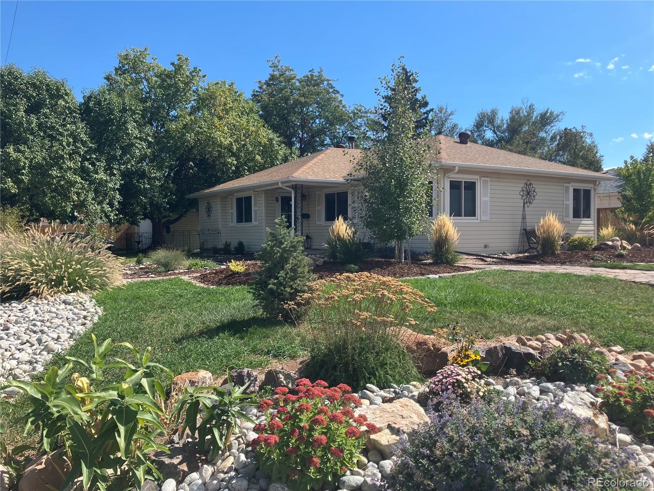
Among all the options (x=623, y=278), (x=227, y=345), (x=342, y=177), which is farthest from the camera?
(x=342, y=177)

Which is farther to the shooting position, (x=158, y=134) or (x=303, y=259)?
(x=158, y=134)

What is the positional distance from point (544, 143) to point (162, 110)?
28.1 meters

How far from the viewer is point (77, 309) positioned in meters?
6.96

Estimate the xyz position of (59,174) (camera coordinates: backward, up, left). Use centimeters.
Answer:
(-1525, 231, 877)

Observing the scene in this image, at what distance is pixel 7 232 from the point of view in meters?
10.1

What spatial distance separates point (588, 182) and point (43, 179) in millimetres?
18583

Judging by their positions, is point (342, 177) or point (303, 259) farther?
point (342, 177)

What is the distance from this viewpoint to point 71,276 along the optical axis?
27.0 ft

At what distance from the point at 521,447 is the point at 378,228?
913 centimetres

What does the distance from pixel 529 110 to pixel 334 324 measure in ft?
122

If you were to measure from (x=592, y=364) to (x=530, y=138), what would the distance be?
1400 inches

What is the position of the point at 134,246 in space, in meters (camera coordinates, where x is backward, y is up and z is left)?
(-24.05, -0.07, 9.94)

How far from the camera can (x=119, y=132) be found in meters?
18.0

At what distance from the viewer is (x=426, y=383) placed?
3451mm

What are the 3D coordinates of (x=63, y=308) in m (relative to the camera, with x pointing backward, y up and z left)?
(-7.03, -0.95, 3.97)

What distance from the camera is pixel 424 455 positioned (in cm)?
221

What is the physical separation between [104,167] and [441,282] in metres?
14.3

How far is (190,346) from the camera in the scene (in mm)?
4832

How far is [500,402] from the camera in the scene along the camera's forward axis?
2602 mm

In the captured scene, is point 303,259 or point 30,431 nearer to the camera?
point 30,431

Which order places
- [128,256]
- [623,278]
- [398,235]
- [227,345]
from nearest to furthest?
1. [227,345]
2. [623,278]
3. [398,235]
4. [128,256]

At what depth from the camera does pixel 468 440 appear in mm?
2150
